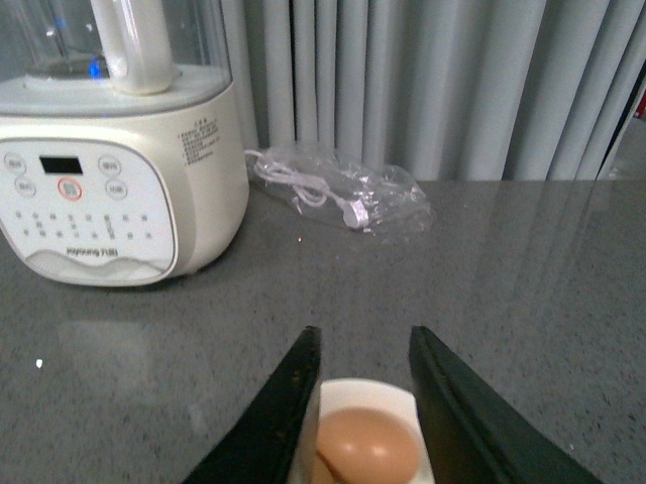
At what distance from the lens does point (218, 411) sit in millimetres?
268

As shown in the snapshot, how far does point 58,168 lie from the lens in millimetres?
296

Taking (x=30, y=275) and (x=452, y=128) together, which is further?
(x=452, y=128)

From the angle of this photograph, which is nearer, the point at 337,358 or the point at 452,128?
the point at 337,358

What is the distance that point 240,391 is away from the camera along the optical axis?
0.282 meters

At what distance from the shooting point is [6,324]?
34.2 centimetres

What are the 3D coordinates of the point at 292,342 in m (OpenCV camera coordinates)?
(-0.026, 0.077, 0.323)

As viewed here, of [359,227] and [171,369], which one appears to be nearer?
[171,369]

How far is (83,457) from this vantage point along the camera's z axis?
242 mm

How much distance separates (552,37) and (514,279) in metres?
0.349

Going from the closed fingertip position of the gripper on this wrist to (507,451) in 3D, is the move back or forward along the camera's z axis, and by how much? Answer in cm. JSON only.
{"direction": "back", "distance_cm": 4.0}

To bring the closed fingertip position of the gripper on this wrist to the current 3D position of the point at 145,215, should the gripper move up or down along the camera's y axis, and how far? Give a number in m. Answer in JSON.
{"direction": "up", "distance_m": 0.048}

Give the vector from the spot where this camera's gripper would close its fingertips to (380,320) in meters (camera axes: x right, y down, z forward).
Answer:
(0.040, 0.040, 0.245)

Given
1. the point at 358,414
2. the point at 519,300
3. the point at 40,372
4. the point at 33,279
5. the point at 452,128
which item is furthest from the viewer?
the point at 452,128

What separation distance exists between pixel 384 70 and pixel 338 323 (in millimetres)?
343

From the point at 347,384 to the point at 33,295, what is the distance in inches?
12.74

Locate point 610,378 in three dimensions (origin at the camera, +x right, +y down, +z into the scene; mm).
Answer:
(209, 96, 290)

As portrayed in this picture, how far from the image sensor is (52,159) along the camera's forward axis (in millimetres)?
292

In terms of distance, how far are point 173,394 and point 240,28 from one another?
41.5cm

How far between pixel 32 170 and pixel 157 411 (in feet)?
0.661

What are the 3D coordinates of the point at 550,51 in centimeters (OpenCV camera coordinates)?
(30.1, -26.0, 52.8)

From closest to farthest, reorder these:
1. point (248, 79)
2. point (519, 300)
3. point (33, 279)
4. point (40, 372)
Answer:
point (40, 372) → point (519, 300) → point (33, 279) → point (248, 79)

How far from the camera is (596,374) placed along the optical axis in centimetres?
29.4

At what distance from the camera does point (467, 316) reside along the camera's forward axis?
0.350 meters

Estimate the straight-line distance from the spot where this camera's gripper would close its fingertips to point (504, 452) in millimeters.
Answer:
45

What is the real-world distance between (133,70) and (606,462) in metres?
0.409

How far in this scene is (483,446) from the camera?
6.2 centimetres
